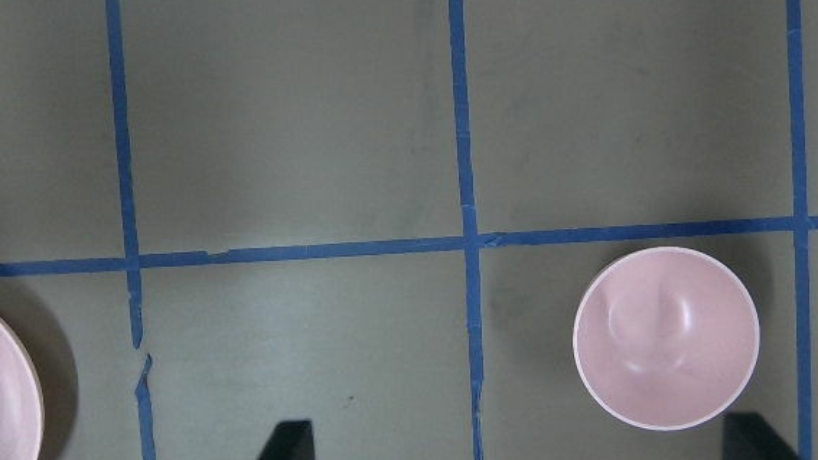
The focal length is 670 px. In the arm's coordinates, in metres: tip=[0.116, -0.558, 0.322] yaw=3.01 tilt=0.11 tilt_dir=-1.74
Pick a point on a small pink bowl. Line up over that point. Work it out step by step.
Small pink bowl: pixel (667, 338)
Spot straight below the gripper: (484, 274)
Error right in the picture: about 0.129 m
Error up in the picture: about -0.048 m
Picture right, in the arm's axes = (cos(yaw), sin(yaw)) = (cos(3.01), sin(3.01)) = (-0.991, 0.131)
Picture up, in the arm's axes = (-sin(yaw), cos(yaw)) = (-0.131, -0.991)
Move = error right * picture right + error up * picture up = 0.129 * (-0.991, 0.131) + (-0.048) * (-0.131, -0.991) = (-0.122, 0.064) m
Target = tip + move = (0.116, -0.558) + (-0.122, 0.064) = (-0.006, -0.494) m
Length of the move = sqrt((-0.122)^2 + 0.064^2) = 0.138 m
Lined up before moving (within 0.02 m)? 0.138 >= 0.02, so no
